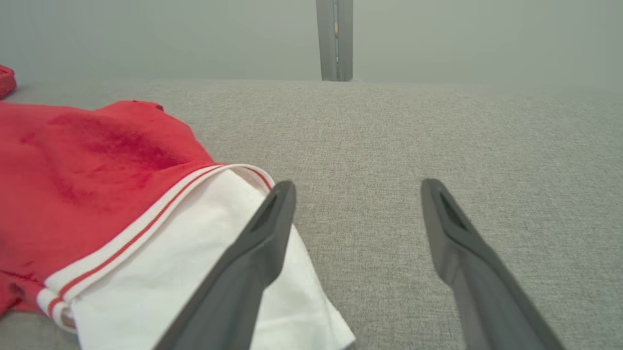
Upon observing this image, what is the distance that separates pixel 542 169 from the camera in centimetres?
24.5

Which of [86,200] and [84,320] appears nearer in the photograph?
[84,320]

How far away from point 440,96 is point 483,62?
39.6cm

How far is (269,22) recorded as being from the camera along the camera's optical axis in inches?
26.87

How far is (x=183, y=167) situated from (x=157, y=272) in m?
0.06

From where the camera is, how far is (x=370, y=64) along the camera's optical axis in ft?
2.33

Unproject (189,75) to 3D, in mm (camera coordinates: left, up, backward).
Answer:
(292, 239, -788)

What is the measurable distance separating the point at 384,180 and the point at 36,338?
0.23 m

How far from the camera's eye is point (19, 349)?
0.18m

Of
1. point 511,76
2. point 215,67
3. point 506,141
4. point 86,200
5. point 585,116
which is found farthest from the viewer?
point 215,67

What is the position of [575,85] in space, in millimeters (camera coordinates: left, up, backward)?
(-597, 203, -647)

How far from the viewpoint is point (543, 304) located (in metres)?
0.16

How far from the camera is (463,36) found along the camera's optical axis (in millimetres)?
635

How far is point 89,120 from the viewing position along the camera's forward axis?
214 mm

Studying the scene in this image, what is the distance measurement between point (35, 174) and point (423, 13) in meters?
0.67

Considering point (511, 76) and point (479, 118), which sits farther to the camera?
point (511, 76)

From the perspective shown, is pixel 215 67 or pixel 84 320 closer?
pixel 84 320

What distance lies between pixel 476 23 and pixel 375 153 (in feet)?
1.76

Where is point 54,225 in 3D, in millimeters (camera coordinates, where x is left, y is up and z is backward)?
(140, -27, -187)

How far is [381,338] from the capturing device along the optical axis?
161 millimetres

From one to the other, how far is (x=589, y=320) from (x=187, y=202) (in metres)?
0.23

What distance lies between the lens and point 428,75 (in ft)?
2.28

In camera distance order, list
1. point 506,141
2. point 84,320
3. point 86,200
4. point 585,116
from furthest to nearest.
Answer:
point 585,116, point 506,141, point 86,200, point 84,320
